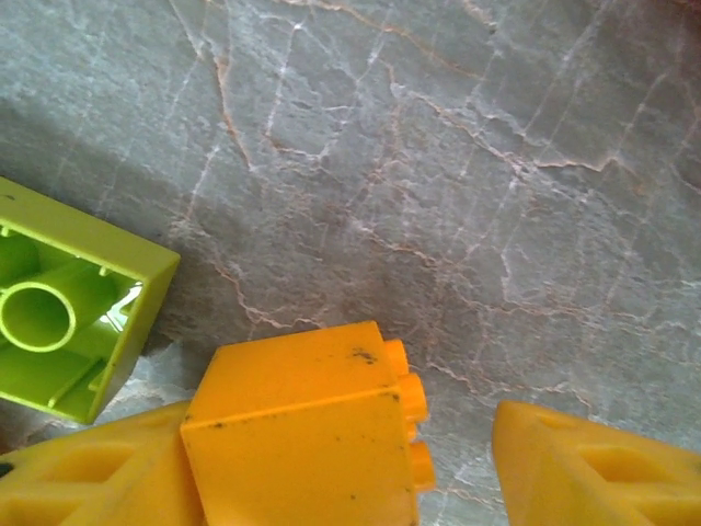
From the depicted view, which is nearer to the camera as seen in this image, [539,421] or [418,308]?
[539,421]

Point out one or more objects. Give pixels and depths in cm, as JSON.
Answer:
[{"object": "orange brick", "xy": [296, 427], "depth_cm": 7.0}]

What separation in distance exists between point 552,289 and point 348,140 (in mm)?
62

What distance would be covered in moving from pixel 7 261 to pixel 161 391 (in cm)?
4.3

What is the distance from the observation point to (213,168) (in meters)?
0.092

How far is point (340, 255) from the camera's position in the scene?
99 millimetres

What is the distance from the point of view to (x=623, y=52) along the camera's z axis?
9.4 cm

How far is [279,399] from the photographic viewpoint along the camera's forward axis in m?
0.073

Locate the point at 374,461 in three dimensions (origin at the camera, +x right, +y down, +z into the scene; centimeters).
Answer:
(0.3, 3.4, 7.2)

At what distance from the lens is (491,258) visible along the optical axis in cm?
10.3

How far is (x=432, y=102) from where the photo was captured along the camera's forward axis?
93mm

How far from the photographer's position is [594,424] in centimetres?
7.8

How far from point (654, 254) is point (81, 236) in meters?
0.131

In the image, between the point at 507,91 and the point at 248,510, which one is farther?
the point at 507,91

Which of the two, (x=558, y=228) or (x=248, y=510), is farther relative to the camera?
(x=558, y=228)

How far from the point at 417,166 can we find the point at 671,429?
0.346 ft

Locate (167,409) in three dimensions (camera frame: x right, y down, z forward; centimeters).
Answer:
(-3.7, 3.0, 8.4)

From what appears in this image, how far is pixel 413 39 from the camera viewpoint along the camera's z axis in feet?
0.294
